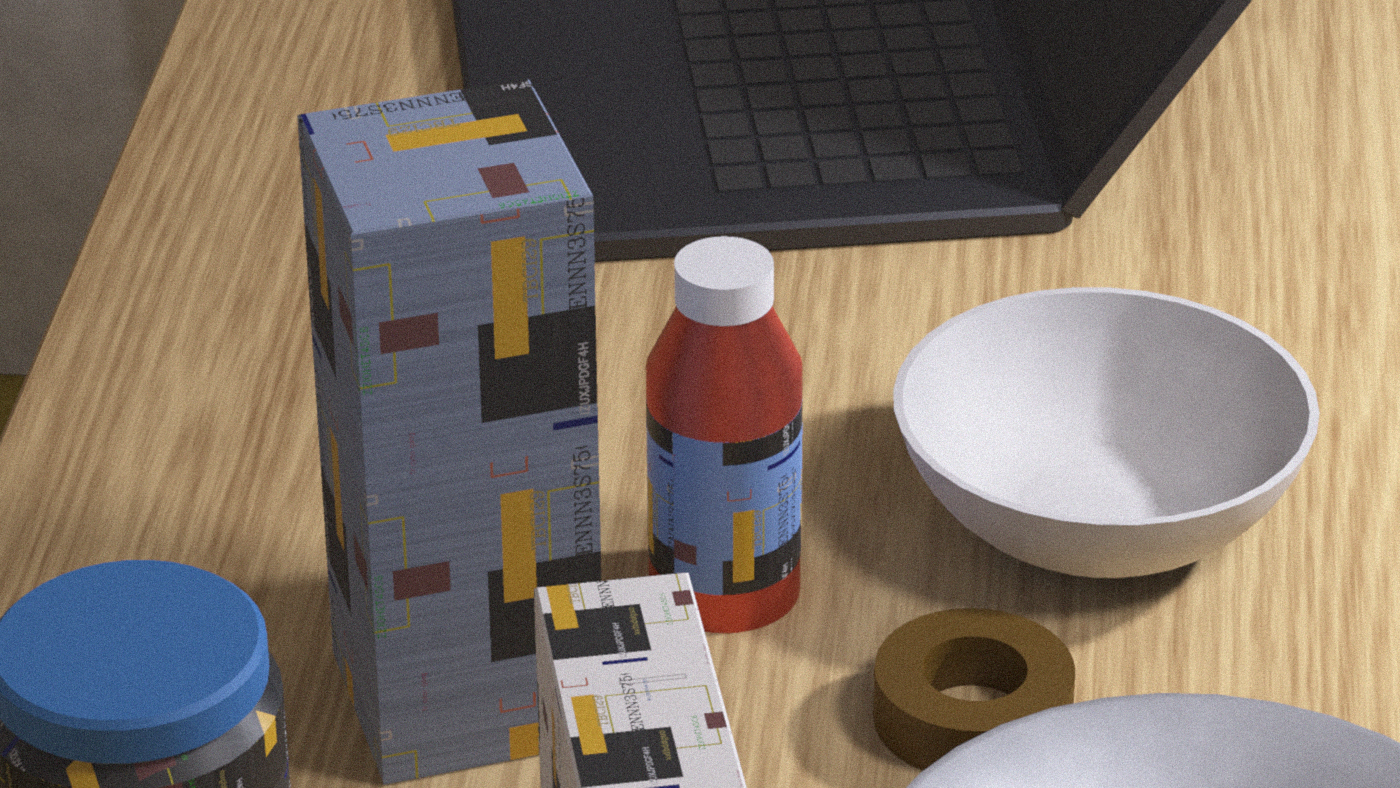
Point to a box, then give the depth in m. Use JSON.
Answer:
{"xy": [450, 409], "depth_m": 1.193}

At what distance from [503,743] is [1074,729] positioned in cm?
17.1

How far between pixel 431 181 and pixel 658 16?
18.38 inches

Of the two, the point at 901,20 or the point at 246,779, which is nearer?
the point at 246,779

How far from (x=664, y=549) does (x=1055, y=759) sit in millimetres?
149

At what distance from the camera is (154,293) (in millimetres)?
1488

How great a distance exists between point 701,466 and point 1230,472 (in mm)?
193

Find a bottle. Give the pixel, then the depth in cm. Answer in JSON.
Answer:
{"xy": [726, 439], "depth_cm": 128.1}

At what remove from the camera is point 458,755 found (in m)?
1.262

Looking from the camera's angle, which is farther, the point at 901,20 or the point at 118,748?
the point at 901,20

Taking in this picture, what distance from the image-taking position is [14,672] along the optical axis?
1.130 m

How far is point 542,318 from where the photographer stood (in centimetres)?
118.5

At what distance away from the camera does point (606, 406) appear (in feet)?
4.683

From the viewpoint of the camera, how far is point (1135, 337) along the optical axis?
4.599 feet

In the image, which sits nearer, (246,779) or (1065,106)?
(246,779)

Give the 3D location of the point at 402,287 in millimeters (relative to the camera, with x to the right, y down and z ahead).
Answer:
(-82, -29, 1166)

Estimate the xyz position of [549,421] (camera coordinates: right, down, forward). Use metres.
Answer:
(-0.043, 0.008, 1.205)

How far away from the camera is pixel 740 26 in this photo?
162.0 cm

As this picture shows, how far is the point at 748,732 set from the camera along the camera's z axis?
1281mm
